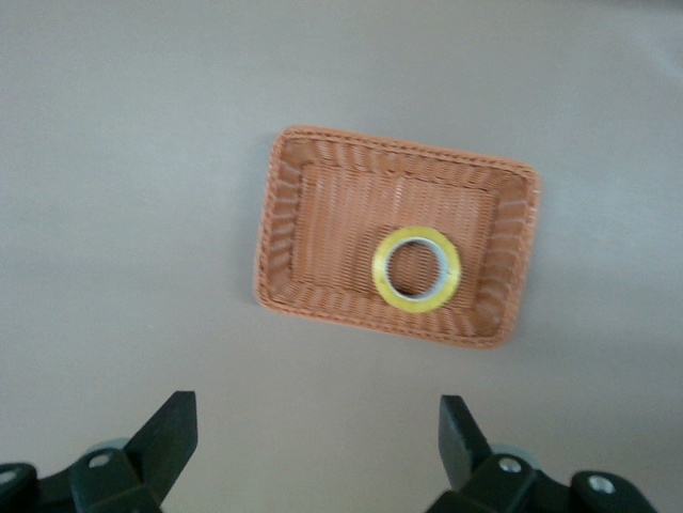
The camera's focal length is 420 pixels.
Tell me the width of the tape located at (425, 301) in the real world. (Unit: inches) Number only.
4.5
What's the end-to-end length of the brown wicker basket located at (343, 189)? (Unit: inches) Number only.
13.6
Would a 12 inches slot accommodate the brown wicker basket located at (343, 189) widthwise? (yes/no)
Yes.
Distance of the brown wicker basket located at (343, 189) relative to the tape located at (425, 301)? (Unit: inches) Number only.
7.6
